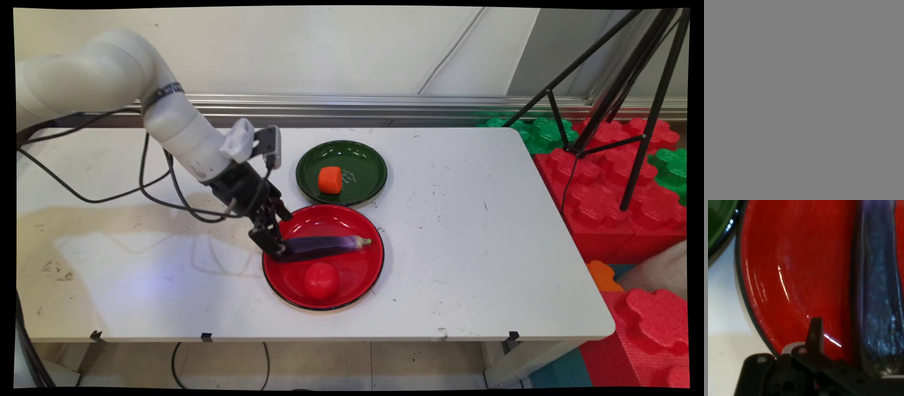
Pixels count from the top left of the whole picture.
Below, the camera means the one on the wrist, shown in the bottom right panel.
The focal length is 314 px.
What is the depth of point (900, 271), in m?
0.271
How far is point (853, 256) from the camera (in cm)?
24.4
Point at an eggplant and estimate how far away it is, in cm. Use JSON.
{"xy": [878, 276], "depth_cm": 23.0}
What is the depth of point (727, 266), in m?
0.257
